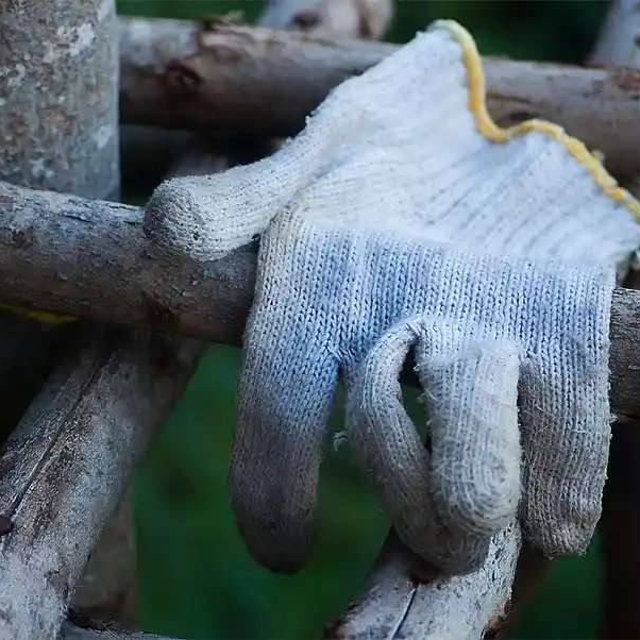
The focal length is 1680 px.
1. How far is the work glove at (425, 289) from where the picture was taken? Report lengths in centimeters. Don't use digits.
Fifty-eight centimetres.
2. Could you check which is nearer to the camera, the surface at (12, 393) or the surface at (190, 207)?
The surface at (190, 207).
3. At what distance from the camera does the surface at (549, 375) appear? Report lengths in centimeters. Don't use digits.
Fifty-five centimetres.
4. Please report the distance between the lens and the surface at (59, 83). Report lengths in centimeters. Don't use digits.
Sixty-six centimetres.
